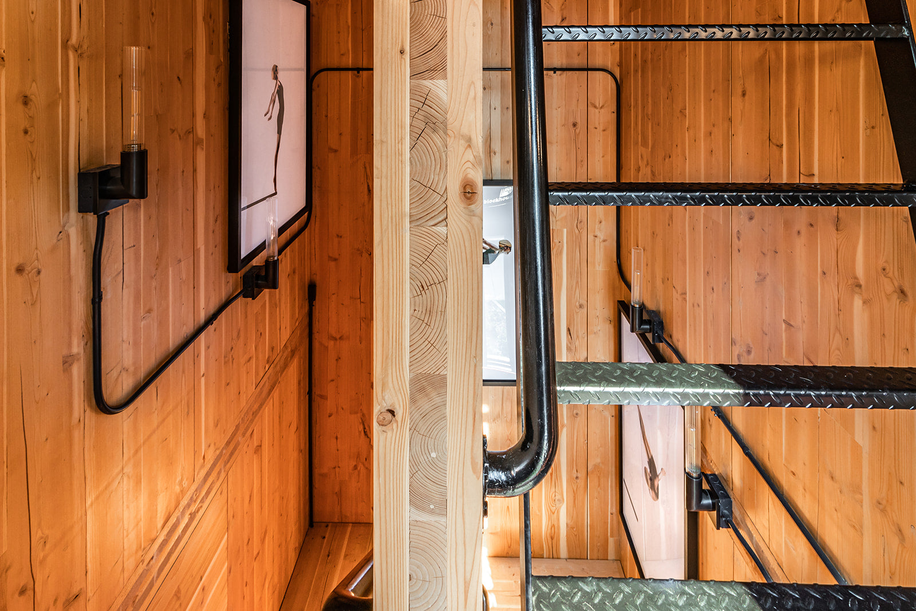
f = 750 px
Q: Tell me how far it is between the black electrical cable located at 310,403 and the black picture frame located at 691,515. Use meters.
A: 1.6
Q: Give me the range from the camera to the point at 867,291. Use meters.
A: 1.3
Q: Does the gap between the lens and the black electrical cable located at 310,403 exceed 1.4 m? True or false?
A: true
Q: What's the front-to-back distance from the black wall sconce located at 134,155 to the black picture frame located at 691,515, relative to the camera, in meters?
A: 0.8
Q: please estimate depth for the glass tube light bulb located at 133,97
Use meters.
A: 1.4
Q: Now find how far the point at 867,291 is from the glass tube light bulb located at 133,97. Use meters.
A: 1.3
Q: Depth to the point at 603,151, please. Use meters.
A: 3.0
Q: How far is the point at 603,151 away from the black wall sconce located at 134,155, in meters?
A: 2.1
